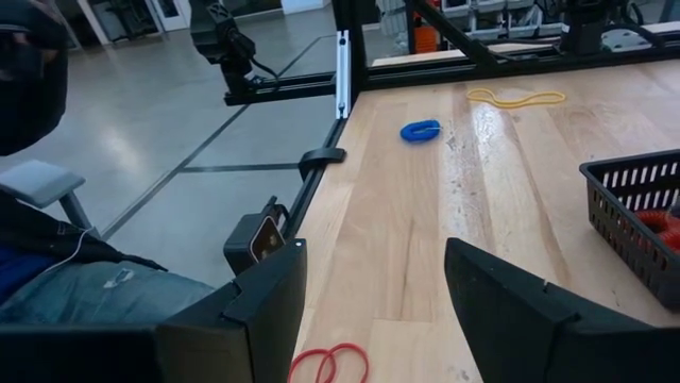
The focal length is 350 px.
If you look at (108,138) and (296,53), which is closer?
(108,138)

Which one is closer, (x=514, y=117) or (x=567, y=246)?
(x=567, y=246)

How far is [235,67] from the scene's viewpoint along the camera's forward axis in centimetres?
65.6

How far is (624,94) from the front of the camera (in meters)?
0.444

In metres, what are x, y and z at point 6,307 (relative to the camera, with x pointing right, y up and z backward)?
(-0.546, -0.187, -0.557)

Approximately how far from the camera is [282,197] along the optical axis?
6.149 ft

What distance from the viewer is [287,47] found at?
4.294 meters

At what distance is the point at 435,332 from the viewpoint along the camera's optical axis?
236 millimetres

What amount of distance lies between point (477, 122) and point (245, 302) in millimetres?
455

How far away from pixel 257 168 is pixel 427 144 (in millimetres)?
1883

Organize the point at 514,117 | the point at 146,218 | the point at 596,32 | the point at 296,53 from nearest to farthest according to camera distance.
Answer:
the point at 514,117
the point at 596,32
the point at 146,218
the point at 296,53

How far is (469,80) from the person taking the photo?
0.576 m

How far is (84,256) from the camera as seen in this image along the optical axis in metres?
0.701

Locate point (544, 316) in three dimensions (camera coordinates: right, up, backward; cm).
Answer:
(3.6, -2.2, -6.1)

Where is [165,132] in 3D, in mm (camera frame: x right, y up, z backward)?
(-1568, 538, -3038)

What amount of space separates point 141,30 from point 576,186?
717.9 cm

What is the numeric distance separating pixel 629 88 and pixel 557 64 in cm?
11.0

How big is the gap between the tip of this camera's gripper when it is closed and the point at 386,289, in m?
0.175

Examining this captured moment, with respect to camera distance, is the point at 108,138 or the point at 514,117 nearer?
the point at 514,117

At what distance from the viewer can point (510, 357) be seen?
7.1 cm

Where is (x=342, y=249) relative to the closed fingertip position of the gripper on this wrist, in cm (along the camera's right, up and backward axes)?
(-1.0, -3.3, -20.9)

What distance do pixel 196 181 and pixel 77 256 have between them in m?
1.590

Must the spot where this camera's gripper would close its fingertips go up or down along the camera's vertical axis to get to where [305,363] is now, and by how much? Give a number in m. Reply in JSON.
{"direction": "down", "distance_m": 0.098}

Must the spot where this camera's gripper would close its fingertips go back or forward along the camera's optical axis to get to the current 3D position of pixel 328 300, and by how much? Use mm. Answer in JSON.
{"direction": "forward", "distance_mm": 165}

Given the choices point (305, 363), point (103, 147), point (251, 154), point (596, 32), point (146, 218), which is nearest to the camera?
point (305, 363)

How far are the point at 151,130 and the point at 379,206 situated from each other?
3365 mm

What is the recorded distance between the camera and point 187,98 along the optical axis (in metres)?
3.704
